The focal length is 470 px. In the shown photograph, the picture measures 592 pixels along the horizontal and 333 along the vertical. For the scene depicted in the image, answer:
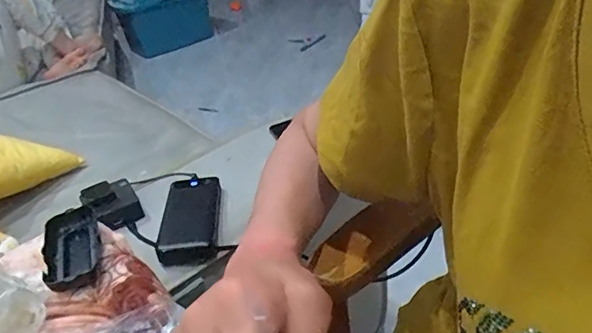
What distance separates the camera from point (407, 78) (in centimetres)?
26.8

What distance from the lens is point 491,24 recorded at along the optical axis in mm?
221

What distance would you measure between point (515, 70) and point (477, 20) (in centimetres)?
3.1

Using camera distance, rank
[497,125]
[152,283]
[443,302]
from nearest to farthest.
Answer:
[497,125], [443,302], [152,283]

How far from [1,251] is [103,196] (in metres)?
0.29

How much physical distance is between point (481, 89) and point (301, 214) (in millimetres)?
165

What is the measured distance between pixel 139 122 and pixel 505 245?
4.361 feet

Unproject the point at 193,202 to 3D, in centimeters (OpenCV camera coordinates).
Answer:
(-14.4, 5.1, 66.4)

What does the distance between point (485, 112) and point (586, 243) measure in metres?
0.07

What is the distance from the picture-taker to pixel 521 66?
0.21 metres

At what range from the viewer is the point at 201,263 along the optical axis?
606mm

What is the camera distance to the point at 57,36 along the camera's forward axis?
2.27 meters

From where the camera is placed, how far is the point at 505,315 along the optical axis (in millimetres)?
221

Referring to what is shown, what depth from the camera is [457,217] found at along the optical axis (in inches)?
10.14

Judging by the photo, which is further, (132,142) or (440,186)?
(132,142)

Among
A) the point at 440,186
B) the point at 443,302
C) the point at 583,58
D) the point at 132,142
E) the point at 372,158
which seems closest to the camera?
the point at 583,58

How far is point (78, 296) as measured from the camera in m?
0.46

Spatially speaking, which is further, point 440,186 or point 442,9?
point 440,186

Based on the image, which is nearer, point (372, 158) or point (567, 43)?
point (567, 43)

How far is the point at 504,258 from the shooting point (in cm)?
22.0

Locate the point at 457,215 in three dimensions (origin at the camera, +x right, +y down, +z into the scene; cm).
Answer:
(8.8, 2.6, 25.8)

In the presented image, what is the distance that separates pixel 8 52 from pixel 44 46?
0.584 feet

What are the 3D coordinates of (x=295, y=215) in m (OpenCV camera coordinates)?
(0.000, 0.035, 0.342)
